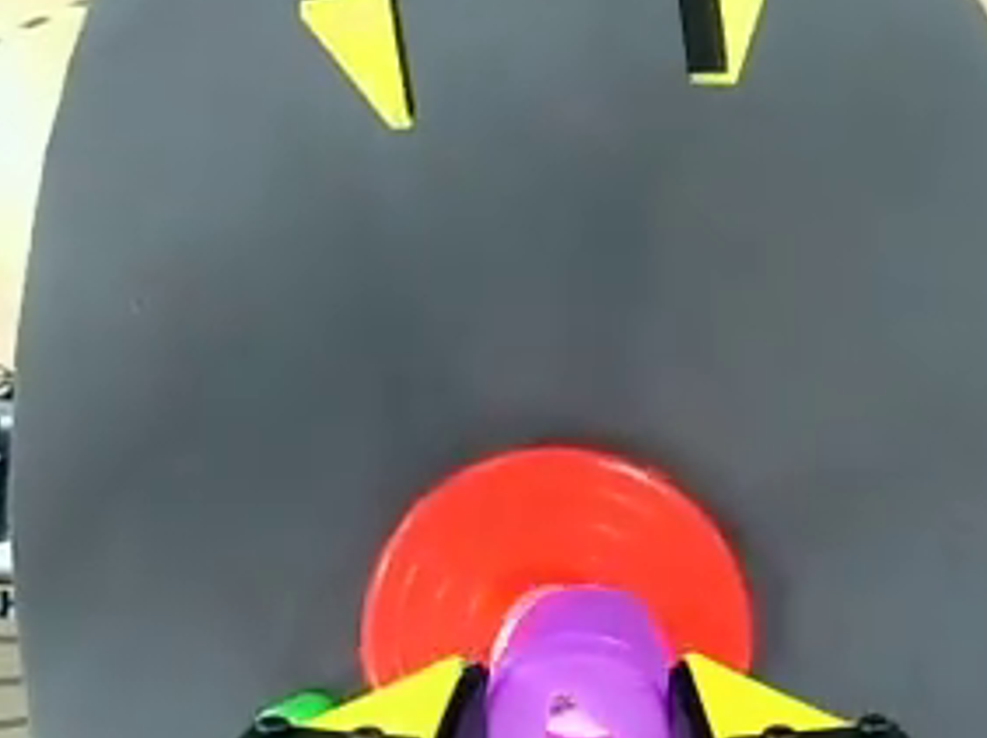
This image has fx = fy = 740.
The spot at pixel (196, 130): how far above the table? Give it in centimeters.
0.0 centimeters
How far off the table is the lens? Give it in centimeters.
34.0 centimeters
